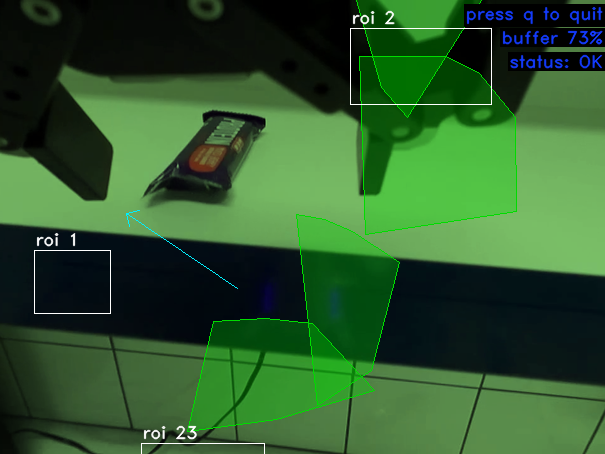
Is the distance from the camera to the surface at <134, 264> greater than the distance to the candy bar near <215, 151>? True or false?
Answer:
False
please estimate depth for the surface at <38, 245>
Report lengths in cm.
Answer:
The estimated depth of the surface at <38, 245> from the camera is 25.8 cm.
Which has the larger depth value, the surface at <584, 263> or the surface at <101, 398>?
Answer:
Of the surface at <584, 263> and the surface at <101, 398>, the more remote from the camera is the surface at <101, 398>.
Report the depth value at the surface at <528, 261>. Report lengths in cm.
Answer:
The image puts the surface at <528, 261> at a depth of 22.4 cm.
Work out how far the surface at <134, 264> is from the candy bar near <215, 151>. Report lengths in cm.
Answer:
The actual distance between the surface at <134, 264> and the candy bar near <215, 151> is close to 9.3 cm.
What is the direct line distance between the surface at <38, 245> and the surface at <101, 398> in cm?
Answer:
distance from the surface at <38, 245> to the surface at <101, 398> is roughly 70.2 cm
